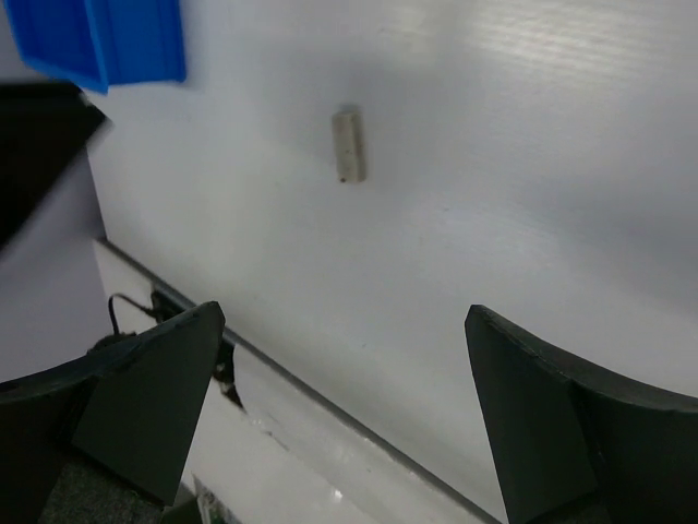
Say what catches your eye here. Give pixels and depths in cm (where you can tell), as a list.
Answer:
- tray (108, 38): 36.6 cm
- cable (111, 311)

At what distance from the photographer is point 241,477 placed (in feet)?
2.527

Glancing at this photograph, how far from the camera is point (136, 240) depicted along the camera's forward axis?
66.9 centimetres

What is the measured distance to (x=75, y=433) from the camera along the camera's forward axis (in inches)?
2.93

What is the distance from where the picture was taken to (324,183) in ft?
1.232

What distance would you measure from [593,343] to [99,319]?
882mm

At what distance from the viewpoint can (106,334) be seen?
0.872 m

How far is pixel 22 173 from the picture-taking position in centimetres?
18.6

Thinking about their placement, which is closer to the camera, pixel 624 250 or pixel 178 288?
pixel 624 250

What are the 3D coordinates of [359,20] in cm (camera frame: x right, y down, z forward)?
(0.1, -16.7, 29.7)

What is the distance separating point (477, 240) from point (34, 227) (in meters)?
0.723

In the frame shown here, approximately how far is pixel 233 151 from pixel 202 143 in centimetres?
5.5

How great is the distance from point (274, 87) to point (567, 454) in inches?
14.30

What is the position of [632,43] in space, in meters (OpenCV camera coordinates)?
(0.136, -0.107, 0.211)

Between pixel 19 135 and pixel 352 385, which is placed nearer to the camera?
pixel 19 135

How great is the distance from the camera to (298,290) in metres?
0.456

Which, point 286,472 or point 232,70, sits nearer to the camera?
point 232,70

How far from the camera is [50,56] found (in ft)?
1.551
